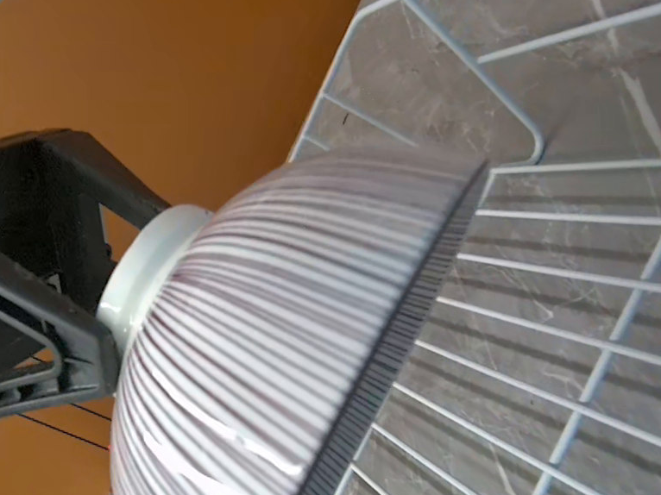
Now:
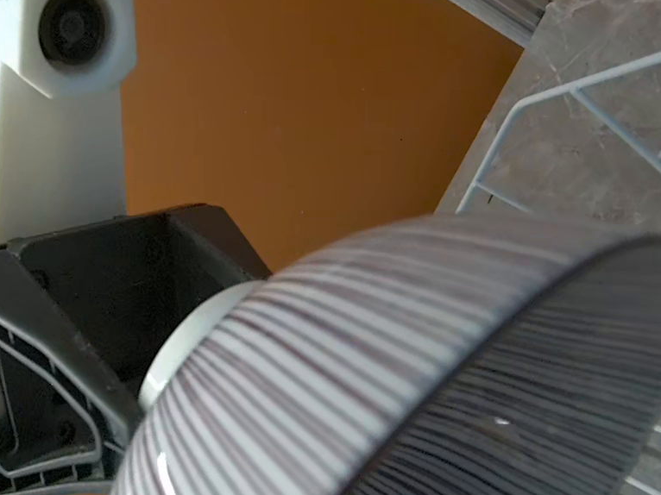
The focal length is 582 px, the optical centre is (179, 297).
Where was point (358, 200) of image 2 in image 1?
[226, 128]
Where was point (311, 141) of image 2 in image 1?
[176, 68]
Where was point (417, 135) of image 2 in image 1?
[279, 61]
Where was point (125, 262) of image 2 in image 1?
moved
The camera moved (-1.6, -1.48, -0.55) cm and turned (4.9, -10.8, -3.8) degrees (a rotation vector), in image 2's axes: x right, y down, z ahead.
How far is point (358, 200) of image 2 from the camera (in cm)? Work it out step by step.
In image 1: (226, 128)
Lens distortion: small, but non-square pixels can throw off triangulation
Depth by eye ≈ 72.7 cm
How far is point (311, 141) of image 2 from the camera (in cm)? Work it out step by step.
In image 1: (176, 68)
Lens distortion: small, but non-square pixels can throw off triangulation
Depth by eye ≈ 71.8 cm
